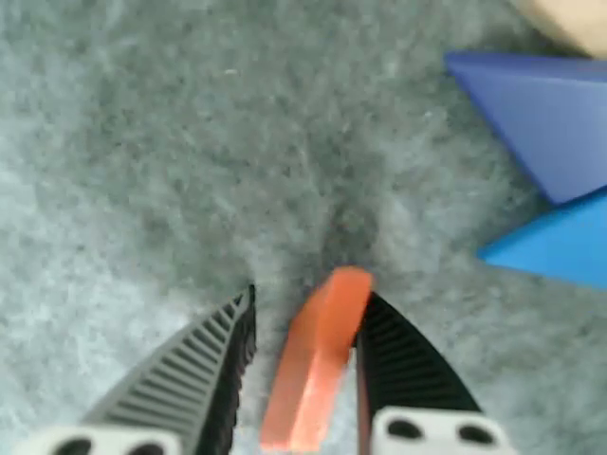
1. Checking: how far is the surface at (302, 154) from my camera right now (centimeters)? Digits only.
9.9
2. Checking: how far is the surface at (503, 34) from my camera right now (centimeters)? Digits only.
9.4
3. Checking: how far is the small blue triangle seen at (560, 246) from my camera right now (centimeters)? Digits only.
10.7
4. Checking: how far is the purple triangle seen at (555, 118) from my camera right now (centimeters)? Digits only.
9.1
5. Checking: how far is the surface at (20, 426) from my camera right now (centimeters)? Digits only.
13.1
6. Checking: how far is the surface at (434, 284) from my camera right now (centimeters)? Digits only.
11.4
